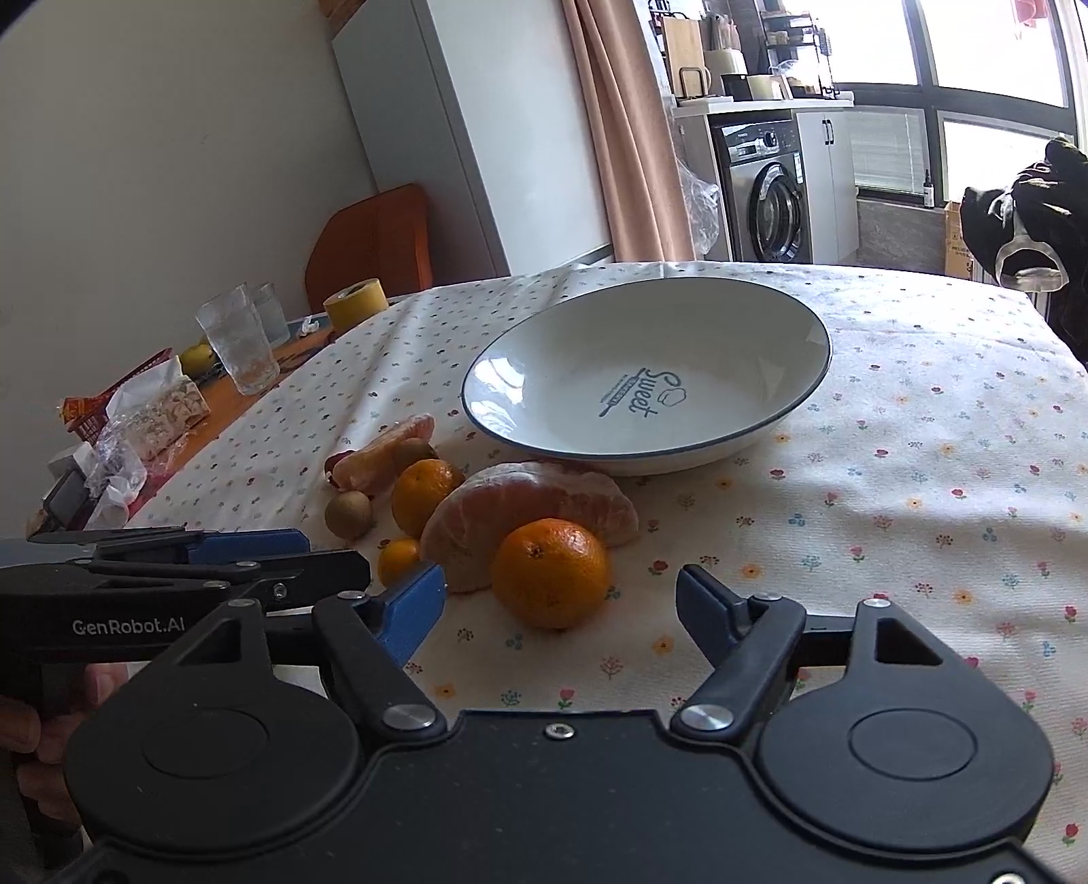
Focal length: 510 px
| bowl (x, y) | [647, 381] |
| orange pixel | [551, 572] |
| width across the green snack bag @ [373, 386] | Not found. |
